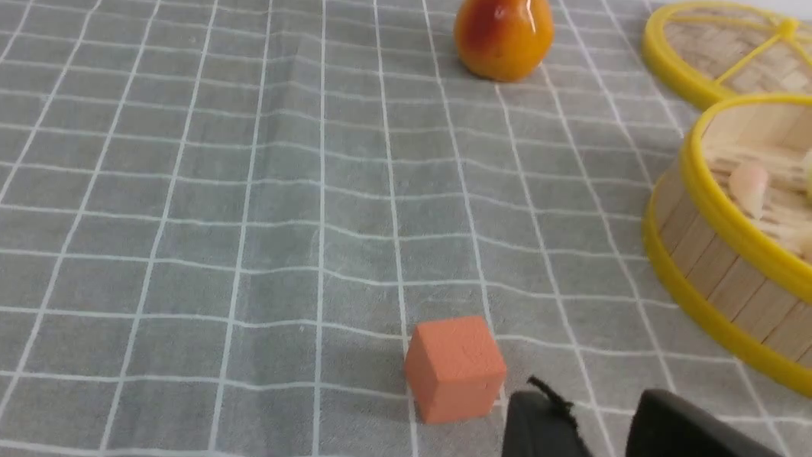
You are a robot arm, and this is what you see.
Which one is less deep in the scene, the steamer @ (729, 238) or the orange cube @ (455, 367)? The orange cube.
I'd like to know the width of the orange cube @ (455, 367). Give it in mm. 50 millimetres.
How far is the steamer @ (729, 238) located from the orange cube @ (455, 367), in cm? 18.0 centimetres.
